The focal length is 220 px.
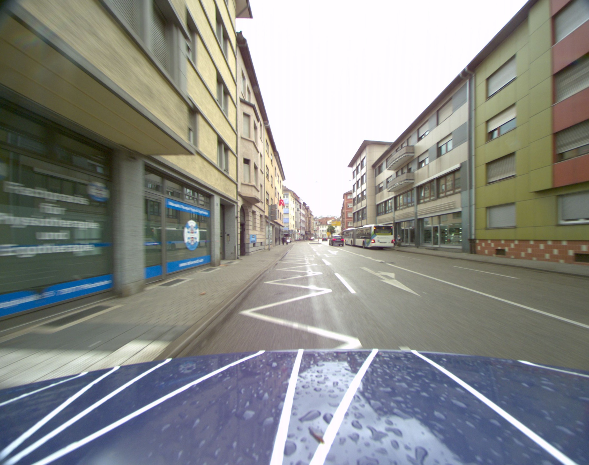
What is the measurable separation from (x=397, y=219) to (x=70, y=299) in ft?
102

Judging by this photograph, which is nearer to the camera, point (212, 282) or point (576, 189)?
point (212, 282)

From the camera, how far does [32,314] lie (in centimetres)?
364

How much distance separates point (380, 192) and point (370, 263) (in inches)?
1088

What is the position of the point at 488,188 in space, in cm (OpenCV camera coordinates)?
(1326, -300, 1474)

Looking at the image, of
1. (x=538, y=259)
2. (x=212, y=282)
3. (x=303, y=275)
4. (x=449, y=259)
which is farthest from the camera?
(x=449, y=259)

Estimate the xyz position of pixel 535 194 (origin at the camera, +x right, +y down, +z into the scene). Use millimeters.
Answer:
(13160, -2071, 11708)

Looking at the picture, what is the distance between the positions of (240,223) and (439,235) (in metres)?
18.4

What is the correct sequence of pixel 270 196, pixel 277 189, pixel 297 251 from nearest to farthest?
1. pixel 297 251
2. pixel 270 196
3. pixel 277 189

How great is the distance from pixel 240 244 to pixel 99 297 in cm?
1240

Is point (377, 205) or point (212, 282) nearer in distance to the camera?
point (212, 282)

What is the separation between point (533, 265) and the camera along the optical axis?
10.4 meters

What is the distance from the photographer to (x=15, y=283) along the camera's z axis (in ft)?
11.5

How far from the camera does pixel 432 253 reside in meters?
18.0

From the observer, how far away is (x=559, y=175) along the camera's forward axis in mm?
10381

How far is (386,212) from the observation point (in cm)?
3350

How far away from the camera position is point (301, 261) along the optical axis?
1466cm

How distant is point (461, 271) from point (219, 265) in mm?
11156

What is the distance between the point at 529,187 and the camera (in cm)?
1204

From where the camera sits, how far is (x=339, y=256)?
16.7 metres

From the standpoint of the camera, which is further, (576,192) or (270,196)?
(270,196)

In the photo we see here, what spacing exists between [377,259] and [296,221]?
6283 centimetres

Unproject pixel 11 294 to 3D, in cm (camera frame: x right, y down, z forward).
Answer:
(-426, 93, 341)
